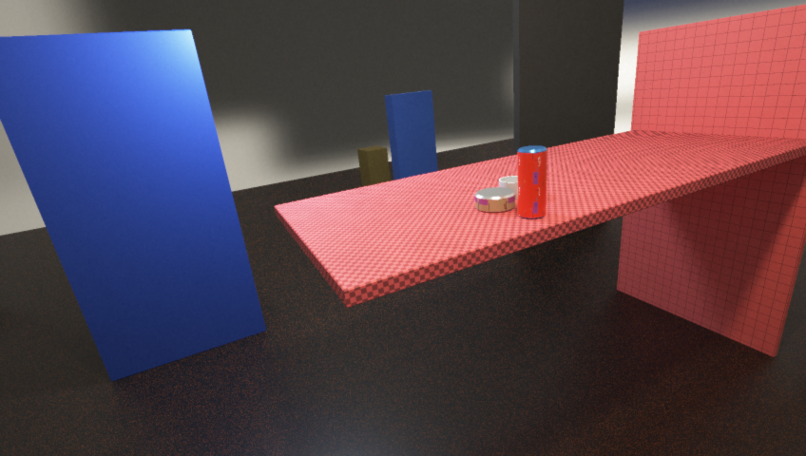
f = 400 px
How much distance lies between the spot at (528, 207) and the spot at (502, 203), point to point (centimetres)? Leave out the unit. 6.8
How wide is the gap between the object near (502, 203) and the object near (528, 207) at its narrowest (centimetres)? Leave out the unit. 2.4
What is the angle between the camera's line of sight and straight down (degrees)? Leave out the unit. 70
